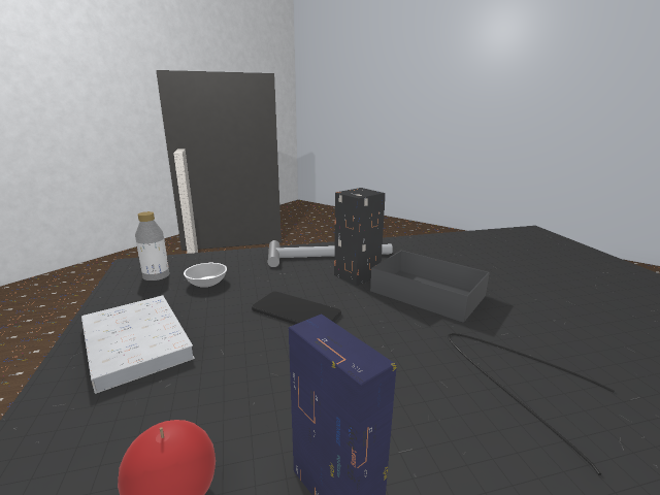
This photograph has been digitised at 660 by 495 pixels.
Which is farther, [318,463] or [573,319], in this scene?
[573,319]

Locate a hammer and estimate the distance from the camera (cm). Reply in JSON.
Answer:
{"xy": [305, 252], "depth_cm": 90.8}

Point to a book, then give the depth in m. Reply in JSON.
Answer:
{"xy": [133, 342], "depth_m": 0.549}

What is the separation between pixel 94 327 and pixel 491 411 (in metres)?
0.585

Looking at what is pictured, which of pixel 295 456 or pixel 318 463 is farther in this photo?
pixel 295 456

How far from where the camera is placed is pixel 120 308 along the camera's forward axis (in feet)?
2.099

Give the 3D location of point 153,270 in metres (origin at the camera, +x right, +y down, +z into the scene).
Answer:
(-0.371, 0.049, 0.788)

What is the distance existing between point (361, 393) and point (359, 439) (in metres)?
0.043

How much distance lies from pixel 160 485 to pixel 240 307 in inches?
15.58

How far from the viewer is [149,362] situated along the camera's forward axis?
516 millimetres

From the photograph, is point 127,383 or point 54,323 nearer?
point 127,383

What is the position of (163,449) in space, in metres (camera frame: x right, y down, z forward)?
(-0.143, 0.173, 0.321)

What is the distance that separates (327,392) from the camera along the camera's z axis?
11.59 inches

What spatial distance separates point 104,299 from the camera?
71.7 cm

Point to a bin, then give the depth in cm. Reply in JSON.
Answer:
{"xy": [434, 276], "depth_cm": 79.7}

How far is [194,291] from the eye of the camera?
0.752 metres

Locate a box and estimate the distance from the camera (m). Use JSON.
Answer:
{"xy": [339, 409], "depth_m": 0.285}

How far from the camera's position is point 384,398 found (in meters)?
0.280

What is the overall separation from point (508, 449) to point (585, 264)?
66.1 cm

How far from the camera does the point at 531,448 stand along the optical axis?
0.412m

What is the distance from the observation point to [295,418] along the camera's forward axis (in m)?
0.352
